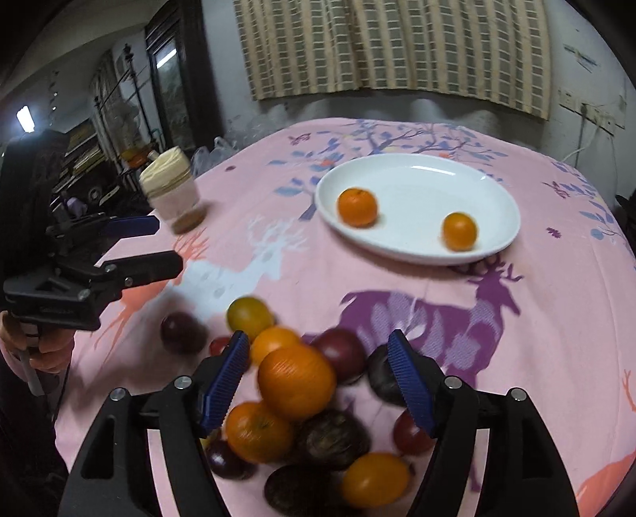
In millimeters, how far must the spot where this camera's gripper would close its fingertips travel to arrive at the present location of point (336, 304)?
81

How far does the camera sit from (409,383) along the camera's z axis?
0.278 feet

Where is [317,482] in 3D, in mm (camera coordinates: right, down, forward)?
(-1, 119, 100)

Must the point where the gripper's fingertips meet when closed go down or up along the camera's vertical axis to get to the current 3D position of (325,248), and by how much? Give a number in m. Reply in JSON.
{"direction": "up", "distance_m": 0.060}

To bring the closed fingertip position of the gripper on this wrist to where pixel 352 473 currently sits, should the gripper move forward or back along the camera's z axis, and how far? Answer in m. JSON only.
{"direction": "back", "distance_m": 0.034}

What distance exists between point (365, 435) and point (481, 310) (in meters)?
0.139

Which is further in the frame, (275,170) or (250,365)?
(275,170)

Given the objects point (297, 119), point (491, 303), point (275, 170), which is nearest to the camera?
point (491, 303)

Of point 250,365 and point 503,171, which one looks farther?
point 503,171

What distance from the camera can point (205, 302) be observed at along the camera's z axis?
9.14 inches

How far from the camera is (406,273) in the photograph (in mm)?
216

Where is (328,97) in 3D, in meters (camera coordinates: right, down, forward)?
(0.042, -0.854, 0.984)

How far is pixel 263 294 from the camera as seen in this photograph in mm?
230

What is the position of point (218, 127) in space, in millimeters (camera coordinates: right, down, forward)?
(-692, -984, 1372)

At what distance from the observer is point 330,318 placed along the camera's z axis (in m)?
0.200

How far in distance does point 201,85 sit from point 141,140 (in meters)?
1.079

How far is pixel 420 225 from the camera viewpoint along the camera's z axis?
260 millimetres

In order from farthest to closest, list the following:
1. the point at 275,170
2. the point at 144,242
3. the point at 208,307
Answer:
1. the point at 275,170
2. the point at 144,242
3. the point at 208,307

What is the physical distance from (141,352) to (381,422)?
23.3 cm

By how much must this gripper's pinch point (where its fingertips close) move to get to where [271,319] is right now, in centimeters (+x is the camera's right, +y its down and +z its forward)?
(-3.8, 0.1, 5.7)

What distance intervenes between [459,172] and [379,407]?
13.50 inches

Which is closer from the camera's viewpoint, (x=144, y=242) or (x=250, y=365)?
(x=250, y=365)

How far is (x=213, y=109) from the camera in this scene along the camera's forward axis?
126.3cm

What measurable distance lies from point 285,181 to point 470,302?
0.336 m

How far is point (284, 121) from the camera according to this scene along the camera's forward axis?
119.7cm

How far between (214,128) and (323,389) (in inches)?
68.75

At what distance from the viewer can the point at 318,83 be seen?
2.697 ft
